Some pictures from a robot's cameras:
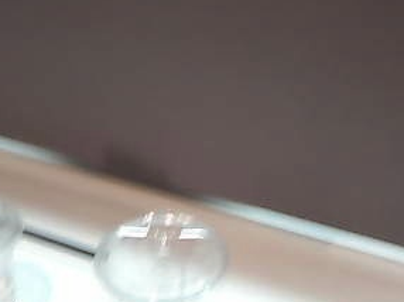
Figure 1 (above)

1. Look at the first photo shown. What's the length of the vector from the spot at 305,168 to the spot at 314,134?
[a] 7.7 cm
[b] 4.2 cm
[b]
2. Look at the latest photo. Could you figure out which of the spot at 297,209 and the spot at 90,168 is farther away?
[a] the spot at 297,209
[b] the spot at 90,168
[b]
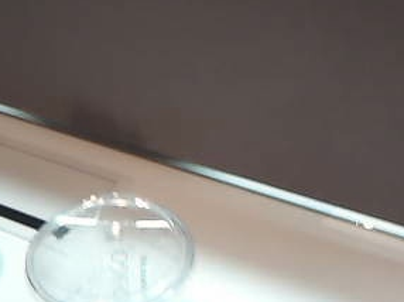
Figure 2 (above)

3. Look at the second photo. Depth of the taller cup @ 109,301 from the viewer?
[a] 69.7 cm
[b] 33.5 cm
[b]
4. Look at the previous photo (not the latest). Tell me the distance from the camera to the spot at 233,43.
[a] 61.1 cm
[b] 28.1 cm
[a]
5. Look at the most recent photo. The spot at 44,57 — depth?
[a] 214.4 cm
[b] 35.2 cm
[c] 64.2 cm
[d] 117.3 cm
[c]
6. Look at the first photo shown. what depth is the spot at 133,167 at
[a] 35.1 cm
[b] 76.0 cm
[b]
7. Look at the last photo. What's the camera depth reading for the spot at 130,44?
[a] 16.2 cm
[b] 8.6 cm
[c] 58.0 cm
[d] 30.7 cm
[c]
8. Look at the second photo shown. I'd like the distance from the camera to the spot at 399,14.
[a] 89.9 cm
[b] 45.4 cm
[b]
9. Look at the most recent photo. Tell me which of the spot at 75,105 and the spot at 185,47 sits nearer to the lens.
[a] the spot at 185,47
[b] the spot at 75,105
[a]
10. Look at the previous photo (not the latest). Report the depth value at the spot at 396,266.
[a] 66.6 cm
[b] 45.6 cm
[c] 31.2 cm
[a]
